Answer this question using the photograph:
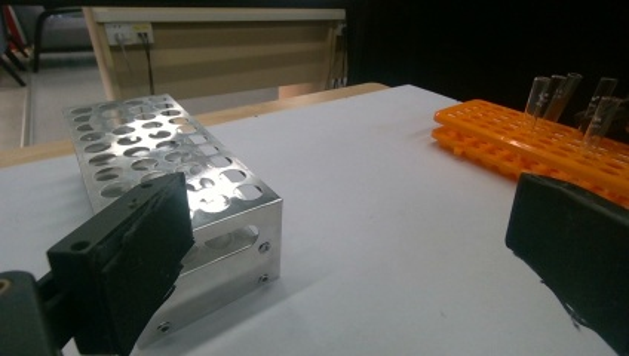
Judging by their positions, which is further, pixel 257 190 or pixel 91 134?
pixel 91 134

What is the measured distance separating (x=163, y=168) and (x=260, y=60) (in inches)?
64.81

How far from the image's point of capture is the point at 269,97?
2.544 metres

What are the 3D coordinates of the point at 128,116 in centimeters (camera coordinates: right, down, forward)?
(-17.7, -5.8, 30.7)

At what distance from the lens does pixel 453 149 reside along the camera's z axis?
0.456m

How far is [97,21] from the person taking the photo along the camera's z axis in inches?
49.53

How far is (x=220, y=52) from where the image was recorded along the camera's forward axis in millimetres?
1602

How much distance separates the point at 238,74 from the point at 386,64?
30.45 inches

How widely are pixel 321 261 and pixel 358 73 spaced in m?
1.488

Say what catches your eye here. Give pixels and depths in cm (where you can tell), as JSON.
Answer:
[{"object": "orange rack", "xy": [518, 141], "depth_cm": 37.5}, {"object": "metal rack", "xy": [169, 169]}]

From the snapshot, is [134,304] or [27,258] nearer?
[134,304]

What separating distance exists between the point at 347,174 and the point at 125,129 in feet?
0.764

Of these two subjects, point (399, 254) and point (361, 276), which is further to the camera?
point (399, 254)

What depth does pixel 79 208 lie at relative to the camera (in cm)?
29.8

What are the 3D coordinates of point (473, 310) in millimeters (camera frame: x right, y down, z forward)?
(116, 96, 229)

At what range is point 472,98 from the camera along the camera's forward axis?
1.270 metres

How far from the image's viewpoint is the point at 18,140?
1.831m

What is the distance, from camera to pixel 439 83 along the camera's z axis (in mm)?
1378
